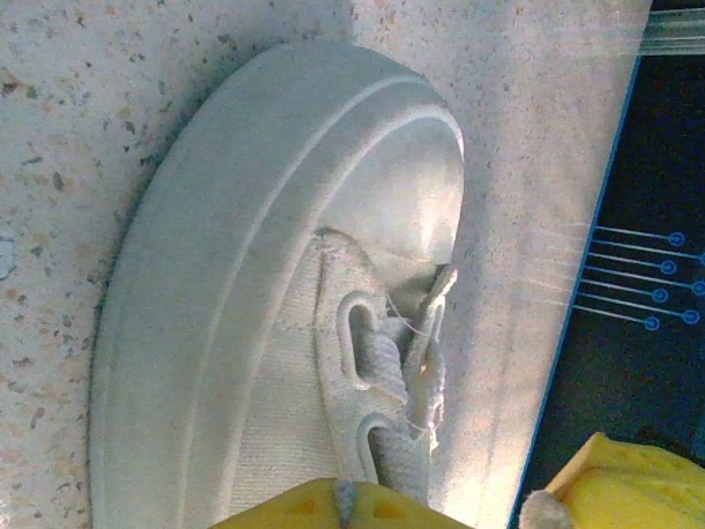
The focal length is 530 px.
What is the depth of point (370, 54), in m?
0.134
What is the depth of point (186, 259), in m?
0.113
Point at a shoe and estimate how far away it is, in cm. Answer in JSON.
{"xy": [266, 351], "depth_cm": 11.2}
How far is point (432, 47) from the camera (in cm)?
22.0
